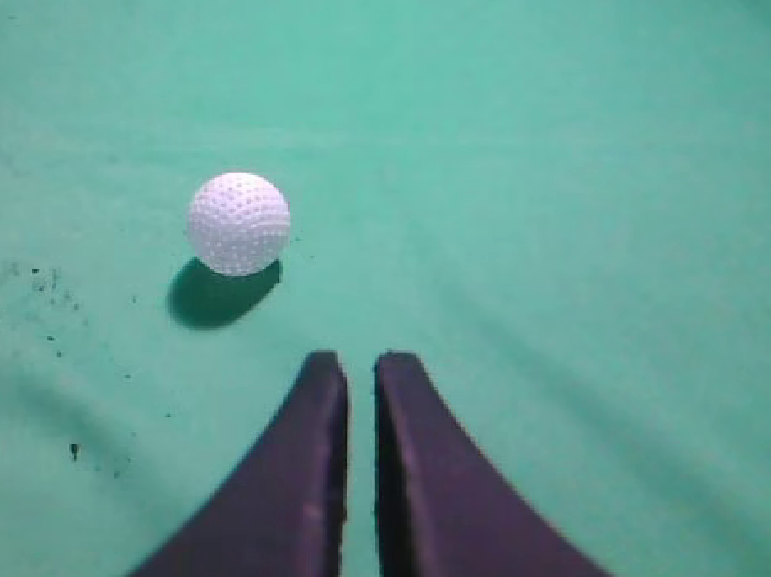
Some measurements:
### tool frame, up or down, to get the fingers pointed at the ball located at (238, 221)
down

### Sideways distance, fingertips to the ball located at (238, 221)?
left by 0.039 m

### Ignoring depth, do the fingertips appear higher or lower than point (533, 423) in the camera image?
higher

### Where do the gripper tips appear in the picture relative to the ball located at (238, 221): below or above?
below

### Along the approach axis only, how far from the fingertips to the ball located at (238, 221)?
around 0.172 m

